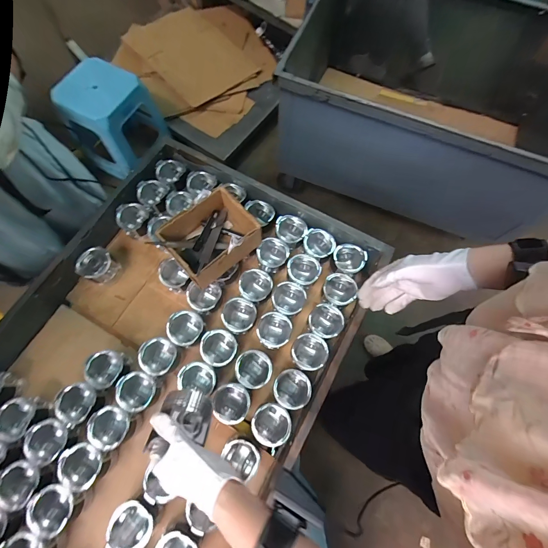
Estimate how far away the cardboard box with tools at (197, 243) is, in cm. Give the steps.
Edges: (178, 264), (241, 204)
Physical span ≈ 21.4 cm
Span in the image = sqrt((241 - 178)^2 + (264 - 204)^2) = 87 px
Focal length ≈ 300 px
Distance from the camera = focal length * physical span / span in the image = 300 * 21.4 / 87 = 73.8 cm
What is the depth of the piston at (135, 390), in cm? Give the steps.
Edges: (133, 371), (133, 414)
Physical span ≈ 10.0 cm
Span in the image = 414 - 371 = 43 px
Distance from the camera = focal length * physical span / span in the image = 300 * 10.0 / 43 = 69.8 cm
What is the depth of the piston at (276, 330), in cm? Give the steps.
Edges: (273, 311), (273, 349)
Physical span ≈ 9.6 cm
Span in the image = 349 - 311 = 38 px
Distance from the camera = focal length * physical span / span in the image = 300 * 9.6 / 38 = 75.8 cm
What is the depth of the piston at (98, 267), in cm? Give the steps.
Edges: (82, 253), (110, 280)
Physical span ≈ 10.3 cm
Span in the image = sqrt((110 - 82)^2 + (280 - 253)^2) = 39 px
Distance from the camera = focal length * physical span / span in the image = 300 * 10.3 / 39 = 79.2 cm
